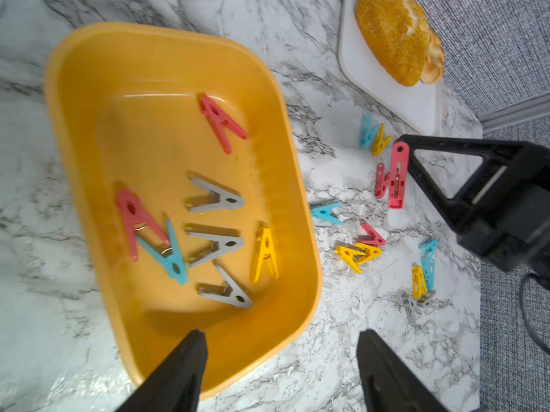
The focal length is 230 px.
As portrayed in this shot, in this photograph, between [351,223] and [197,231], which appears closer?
[197,231]

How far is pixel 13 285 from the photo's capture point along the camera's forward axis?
15.7 cm

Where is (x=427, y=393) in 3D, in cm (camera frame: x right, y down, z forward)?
(4.1, 4.8, 6.2)

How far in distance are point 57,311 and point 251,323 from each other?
5.91 inches

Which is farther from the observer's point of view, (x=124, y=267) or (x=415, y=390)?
(x=124, y=267)

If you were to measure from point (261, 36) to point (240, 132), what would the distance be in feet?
0.404

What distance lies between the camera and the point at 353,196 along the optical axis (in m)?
0.343

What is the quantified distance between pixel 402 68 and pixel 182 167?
40.2 centimetres

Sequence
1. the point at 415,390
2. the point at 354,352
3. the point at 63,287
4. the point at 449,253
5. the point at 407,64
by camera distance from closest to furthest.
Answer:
the point at 415,390 → the point at 63,287 → the point at 354,352 → the point at 407,64 → the point at 449,253

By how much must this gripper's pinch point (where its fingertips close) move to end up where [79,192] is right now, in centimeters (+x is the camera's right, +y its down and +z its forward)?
(-11.1, -5.9, 3.6)

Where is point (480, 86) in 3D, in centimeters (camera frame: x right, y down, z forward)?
(52.7, -28.8, 58.9)

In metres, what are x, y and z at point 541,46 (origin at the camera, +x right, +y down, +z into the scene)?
(0.572, -0.321, 0.494)

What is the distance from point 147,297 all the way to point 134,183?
0.090m

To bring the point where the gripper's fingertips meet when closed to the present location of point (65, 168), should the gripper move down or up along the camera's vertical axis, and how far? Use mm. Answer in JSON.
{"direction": "up", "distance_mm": 71}

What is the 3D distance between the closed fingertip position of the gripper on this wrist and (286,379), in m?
0.215

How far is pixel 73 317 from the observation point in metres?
0.172

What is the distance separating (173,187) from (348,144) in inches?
10.00

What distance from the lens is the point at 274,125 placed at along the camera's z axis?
219 millimetres

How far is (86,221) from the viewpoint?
0.131 metres

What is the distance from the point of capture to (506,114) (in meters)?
0.636

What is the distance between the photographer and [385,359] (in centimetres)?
7.3

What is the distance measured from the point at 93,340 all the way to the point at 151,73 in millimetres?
203

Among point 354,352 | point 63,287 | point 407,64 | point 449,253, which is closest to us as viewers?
point 63,287

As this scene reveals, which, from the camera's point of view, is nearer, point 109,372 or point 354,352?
point 109,372

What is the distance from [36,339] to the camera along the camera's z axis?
16.1 centimetres

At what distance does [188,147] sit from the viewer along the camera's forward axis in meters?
0.222

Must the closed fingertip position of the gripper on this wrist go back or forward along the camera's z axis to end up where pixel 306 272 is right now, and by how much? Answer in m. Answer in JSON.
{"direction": "forward", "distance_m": 0.132}
